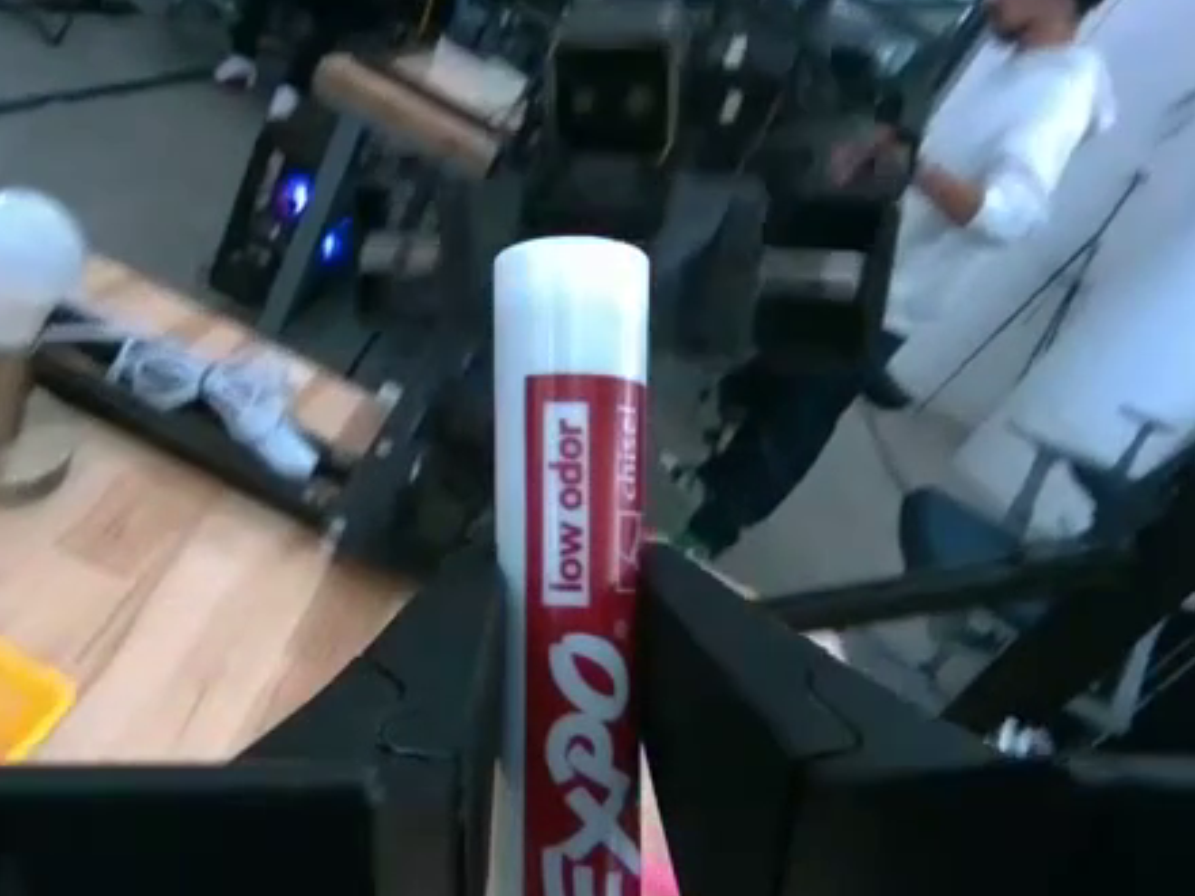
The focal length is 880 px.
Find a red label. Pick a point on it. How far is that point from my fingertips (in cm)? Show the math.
Where the fingertips would meet: pixel (570, 591), depth ≈ 11.0 cm
Red label: pixel (568, 528), depth ≈ 8.7 cm
Forward = object depth - fingertip depth = 8.7 - 11.0 = -2.3 cm
Right of the fingertips ≈ -0.2 cm
Down from the fingertips ≈ -1.0 cm
Straight-line distance = √(forward² + right² + down²) = √((-2.3)² + (-0.2)² + (-1.0)²) = 2.5 cm
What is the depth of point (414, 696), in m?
0.068
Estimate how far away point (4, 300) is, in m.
0.423
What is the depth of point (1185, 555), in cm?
46.2
